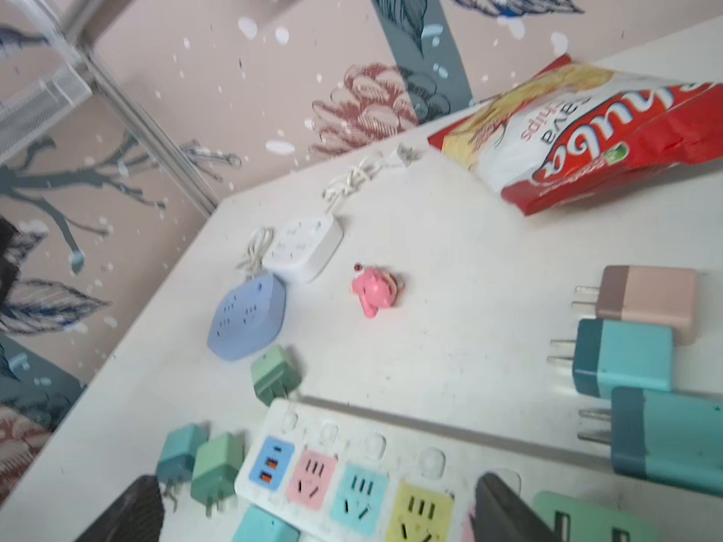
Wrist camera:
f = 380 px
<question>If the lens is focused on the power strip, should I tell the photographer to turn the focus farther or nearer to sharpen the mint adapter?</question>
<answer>nearer</answer>
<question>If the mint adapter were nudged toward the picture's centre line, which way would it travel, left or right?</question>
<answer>left</answer>
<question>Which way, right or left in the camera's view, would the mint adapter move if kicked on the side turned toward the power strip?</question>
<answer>right</answer>
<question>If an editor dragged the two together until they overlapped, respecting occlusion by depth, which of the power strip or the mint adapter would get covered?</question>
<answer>the power strip</answer>
